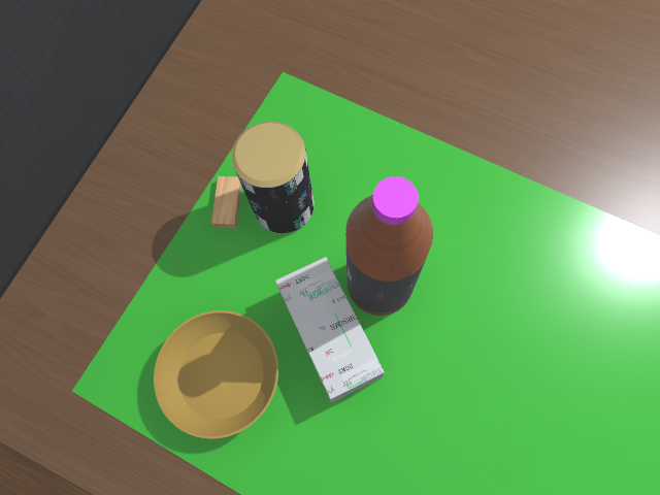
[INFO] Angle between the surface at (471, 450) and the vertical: 90 degrees
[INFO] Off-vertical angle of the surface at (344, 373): 90 degrees
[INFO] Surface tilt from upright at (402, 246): 26 degrees
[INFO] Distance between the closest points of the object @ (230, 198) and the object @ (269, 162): 1.6 centimetres
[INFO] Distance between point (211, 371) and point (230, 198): 18.3 centimetres
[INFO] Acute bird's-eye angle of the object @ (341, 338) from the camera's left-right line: 64 degrees
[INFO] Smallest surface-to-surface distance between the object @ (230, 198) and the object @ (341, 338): 8.7 centimetres
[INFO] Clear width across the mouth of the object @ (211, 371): 11.4 centimetres
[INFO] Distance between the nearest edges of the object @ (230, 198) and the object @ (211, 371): 9.8 centimetres
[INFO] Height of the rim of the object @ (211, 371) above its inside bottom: 2.1 centimetres
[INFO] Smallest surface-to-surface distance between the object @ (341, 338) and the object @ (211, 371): 2.7 centimetres
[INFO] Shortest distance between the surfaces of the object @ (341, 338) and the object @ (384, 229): 0.8 centimetres
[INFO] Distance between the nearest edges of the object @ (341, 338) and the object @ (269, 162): 5.3 centimetres
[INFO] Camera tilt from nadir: 19 degrees
